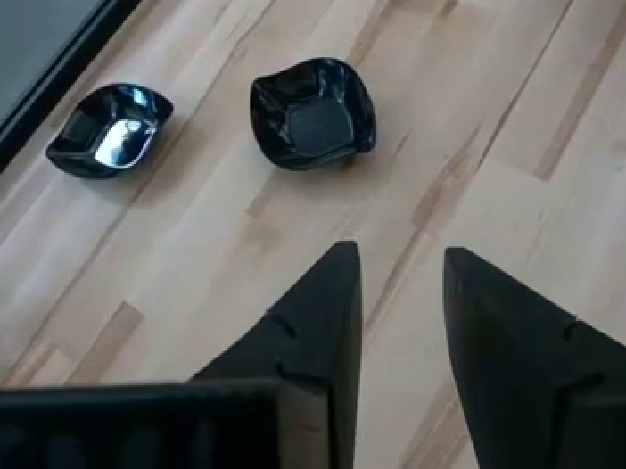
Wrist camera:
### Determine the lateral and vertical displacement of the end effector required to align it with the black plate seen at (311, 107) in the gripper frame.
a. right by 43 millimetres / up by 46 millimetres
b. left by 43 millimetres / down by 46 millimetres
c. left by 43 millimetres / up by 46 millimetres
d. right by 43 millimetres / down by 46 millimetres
b

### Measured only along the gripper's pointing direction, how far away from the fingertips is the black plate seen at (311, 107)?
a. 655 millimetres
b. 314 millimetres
b

